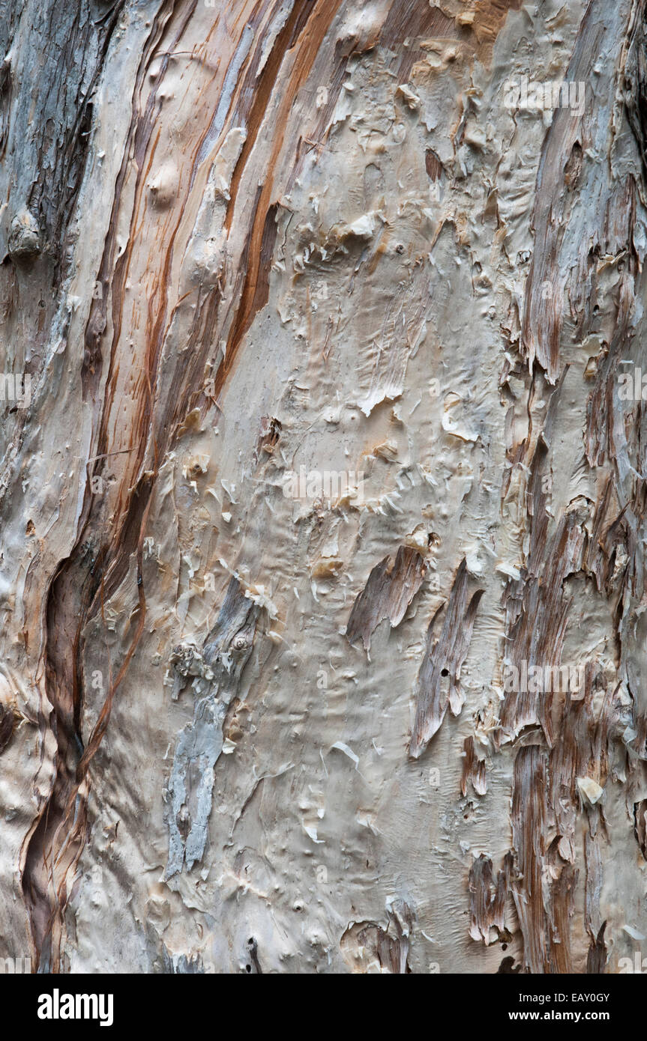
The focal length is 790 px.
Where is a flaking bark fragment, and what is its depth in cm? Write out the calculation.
Position in the image: (443, 662)
Edges: (416, 758), (464, 558)
Apparent size = sqrt((464 - 416)^2 + (758 - 558)^2) = 206 px
Actual size: about 12.0 cm
Distance from the camera = focal length * actual size / apparent size = 790 * 12.0 / 206 = 46.0 cm
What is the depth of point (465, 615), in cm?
46.5
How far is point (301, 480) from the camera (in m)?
0.466
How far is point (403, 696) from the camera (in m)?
0.462
